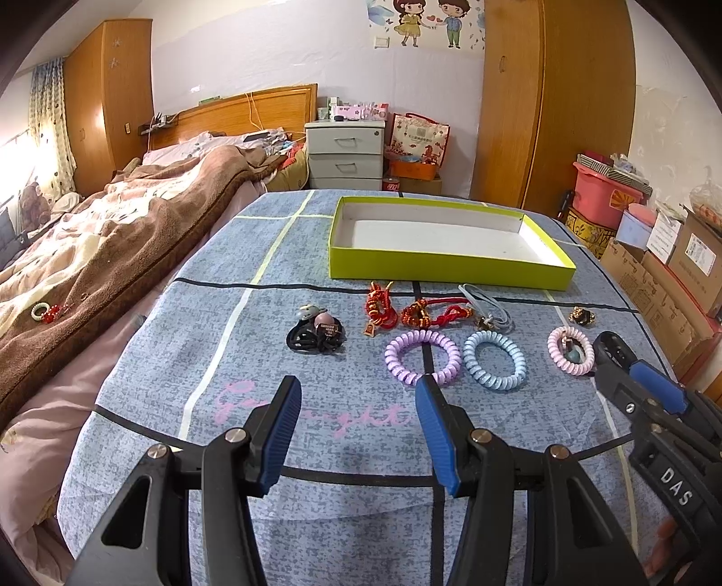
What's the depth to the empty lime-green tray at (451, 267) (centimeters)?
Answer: roughly 24.6 cm
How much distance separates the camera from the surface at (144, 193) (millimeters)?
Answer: roughly 810 mm
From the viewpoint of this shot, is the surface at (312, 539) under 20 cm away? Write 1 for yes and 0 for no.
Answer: 1
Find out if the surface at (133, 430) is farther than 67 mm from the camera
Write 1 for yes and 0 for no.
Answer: 1
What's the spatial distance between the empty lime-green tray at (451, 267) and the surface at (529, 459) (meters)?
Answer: roughly 0.203 m
